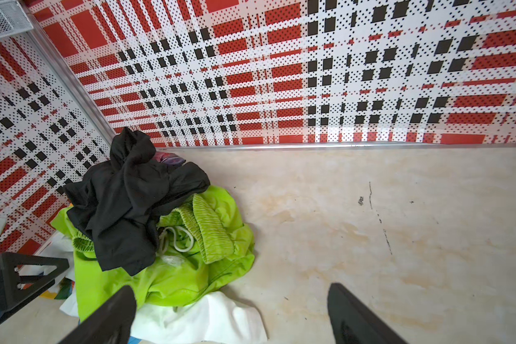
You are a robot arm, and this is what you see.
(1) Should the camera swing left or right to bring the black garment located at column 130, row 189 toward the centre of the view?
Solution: left
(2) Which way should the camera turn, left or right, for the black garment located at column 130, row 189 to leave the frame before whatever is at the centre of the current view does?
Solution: right
